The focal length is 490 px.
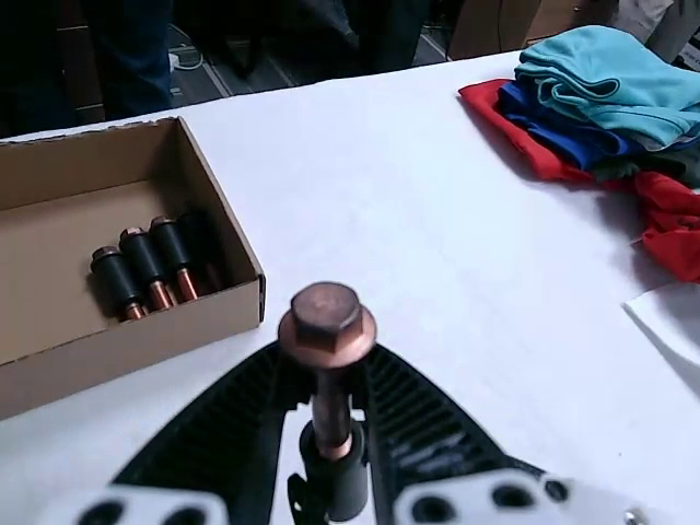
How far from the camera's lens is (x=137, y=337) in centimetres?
27.2

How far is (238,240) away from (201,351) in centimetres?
7.3

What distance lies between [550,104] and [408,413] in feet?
1.397

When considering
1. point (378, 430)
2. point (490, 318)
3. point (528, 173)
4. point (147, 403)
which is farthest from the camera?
point (528, 173)

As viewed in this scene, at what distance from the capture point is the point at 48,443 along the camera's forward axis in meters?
0.260

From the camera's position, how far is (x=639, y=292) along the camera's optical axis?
0.392 meters

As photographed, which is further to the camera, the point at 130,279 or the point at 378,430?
the point at 130,279

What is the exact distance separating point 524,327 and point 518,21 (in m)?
1.740

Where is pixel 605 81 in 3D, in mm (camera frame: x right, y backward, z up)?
(216, -419, 153)

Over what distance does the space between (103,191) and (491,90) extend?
387mm

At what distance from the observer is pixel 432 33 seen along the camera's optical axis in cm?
220.4

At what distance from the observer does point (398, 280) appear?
36.4cm

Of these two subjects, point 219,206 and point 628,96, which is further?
point 628,96

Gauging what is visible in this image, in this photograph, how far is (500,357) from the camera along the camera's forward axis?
0.334 meters

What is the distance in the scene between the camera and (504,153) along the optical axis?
1.587 feet

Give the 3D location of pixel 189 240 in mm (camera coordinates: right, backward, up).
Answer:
(-112, -344, 15)

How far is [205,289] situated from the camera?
334 millimetres

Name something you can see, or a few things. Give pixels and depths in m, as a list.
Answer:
- copper hex-head bolt (325,329): 0.113 m
